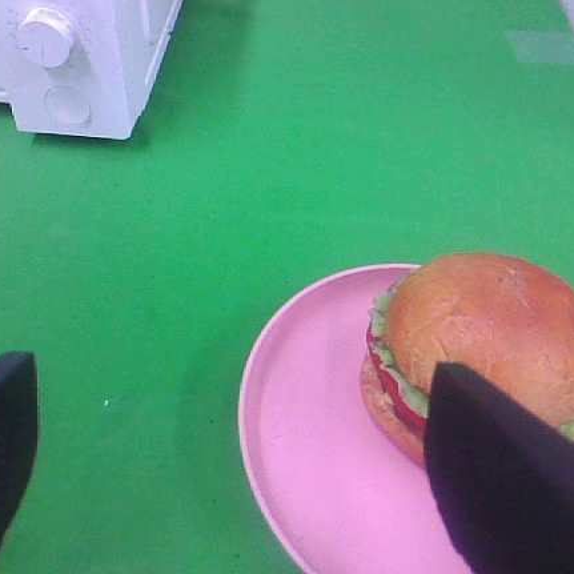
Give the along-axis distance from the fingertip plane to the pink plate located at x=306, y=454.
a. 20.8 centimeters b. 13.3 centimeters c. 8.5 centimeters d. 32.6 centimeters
a
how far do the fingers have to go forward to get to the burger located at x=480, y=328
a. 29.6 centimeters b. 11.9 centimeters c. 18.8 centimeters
c
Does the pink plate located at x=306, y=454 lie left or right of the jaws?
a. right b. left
a
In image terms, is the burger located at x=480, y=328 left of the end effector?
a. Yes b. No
b
